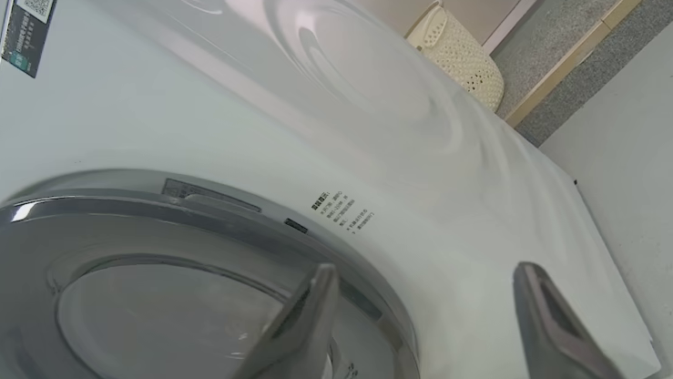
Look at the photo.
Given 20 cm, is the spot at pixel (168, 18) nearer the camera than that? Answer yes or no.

no

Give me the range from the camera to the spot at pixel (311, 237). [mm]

401 mm

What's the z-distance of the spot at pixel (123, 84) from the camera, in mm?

362 mm

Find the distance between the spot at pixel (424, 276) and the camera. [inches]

16.7 in

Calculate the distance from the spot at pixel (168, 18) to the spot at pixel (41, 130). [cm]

13.6 cm

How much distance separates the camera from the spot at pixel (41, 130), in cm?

39.7 cm

